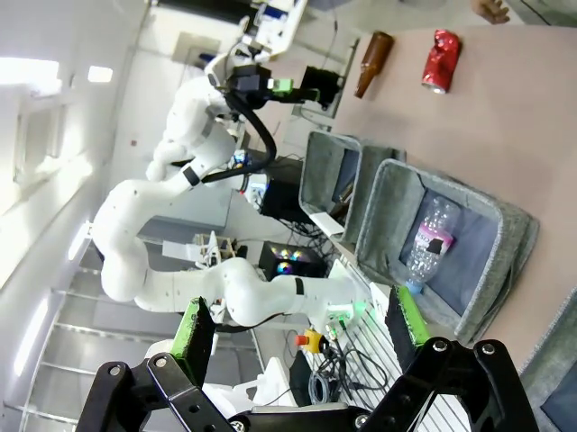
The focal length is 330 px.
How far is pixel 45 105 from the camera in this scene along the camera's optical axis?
6.957 feet

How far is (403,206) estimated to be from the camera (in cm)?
60.8

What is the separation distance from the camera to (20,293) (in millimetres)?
2144

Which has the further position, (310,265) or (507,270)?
(310,265)

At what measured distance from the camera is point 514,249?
0.353 meters

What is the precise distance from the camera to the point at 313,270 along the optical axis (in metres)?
2.217

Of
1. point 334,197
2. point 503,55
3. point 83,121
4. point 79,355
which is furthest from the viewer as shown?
point 83,121

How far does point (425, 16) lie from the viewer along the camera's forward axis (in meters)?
1.759

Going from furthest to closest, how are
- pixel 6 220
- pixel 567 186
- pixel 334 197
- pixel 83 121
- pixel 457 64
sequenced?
pixel 83 121, pixel 6 220, pixel 334 197, pixel 457 64, pixel 567 186

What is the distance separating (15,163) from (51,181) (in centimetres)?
84.8

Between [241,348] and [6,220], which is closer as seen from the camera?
[6,220]

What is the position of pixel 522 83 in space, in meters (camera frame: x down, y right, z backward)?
(-0.221, 0.372, -0.395)

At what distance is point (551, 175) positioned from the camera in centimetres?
34.9

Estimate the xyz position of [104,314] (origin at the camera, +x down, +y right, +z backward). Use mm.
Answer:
(1073, -2142, -3293)

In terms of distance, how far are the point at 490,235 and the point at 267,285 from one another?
0.589 metres

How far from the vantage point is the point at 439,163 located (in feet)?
1.865

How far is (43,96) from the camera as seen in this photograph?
204.2 cm

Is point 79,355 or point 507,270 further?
point 79,355

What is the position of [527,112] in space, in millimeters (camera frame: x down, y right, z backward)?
(-169, 366, -388)

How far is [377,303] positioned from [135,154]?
5.565 m

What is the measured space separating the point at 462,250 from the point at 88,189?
15.420ft

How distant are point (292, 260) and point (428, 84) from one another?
179.0 cm

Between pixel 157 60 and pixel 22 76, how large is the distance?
3.459 meters
